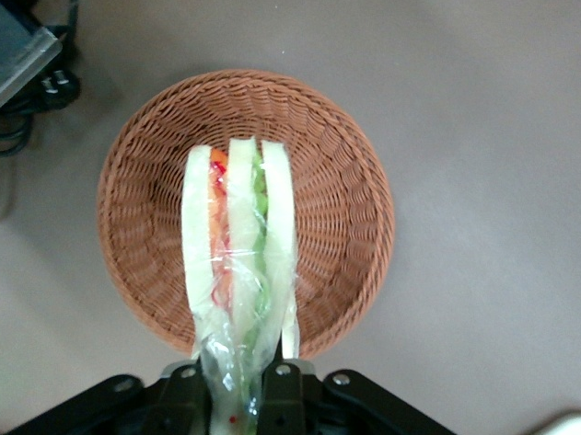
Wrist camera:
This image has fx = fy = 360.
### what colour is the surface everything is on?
the surface is grey.

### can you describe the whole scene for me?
a black gripper at the bottom edge is by a sandwich in clear plastic wrap, which is over a round woven basket. the basket sits on a plain grey surface. there's some dark equipment with a cable in the top left corner.

### What distance separates the spot at pixel (107, 187) from the camera?
35.5 cm

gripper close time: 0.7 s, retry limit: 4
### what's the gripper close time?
0.7 s

### What is the distance between the camera and the sandwich @ (238, 246)?
13.0 cm

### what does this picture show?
it shows a plastic-wrapped sandwich over a round wicker basket, with a black gripper at the bottom of the view.

